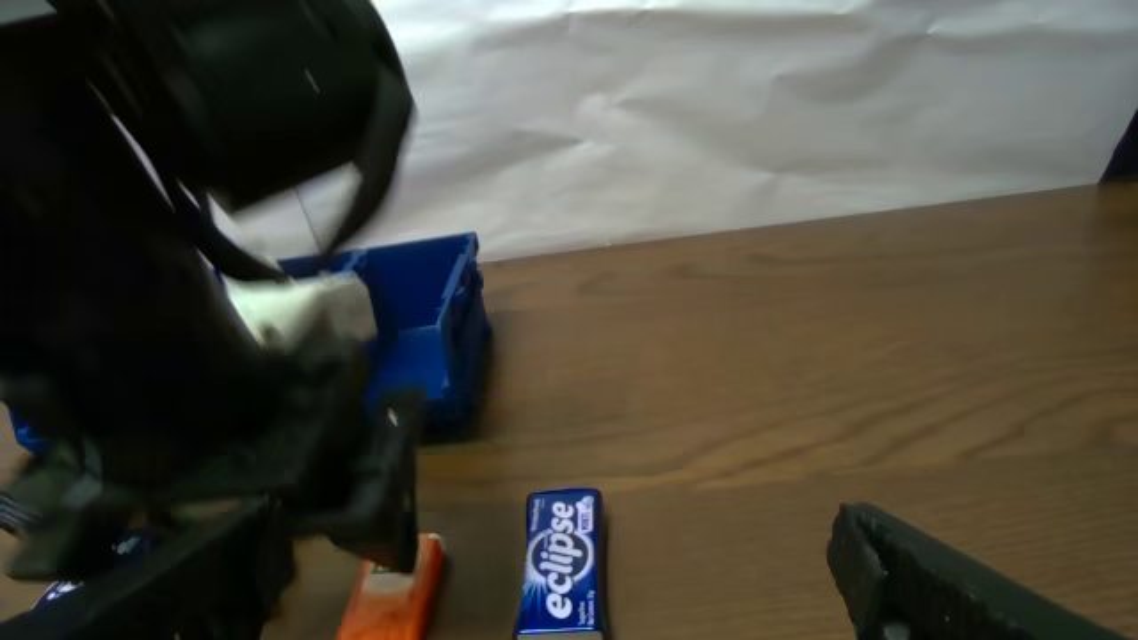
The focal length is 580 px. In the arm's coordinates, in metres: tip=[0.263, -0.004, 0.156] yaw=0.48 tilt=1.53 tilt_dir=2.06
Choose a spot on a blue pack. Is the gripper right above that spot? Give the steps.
Blue pack: at (562, 587)
Spot straight below the gripper: below the picture
Error right in the picture ≈ -0.025 m
Error up in the picture ≈ 0.084 m
Picture right, in the arm's axes = (cos(yaw), sin(yaw)) = (cos(0.48), sin(0.48)) = (0.887, 0.462)
Picture up, in the arm's axes = (-sin(yaw), cos(yaw)) = (-0.462, 0.887)
Move = error right × picture right + error up × picture up = -0.025 × (0.887, 0.462) + 0.084 × (-0.462, 0.887) = (-0.061, 0.063) m
Goal = tip + move = (0.263, -0.004) + (-0.061, 0.063) = (0.202, 0.059) m
Distance to move = √((-0.061)² + 0.063²) = 0.088 m
Lined up (within 0.02 m)? 0.088 ≥ 0.02, so no
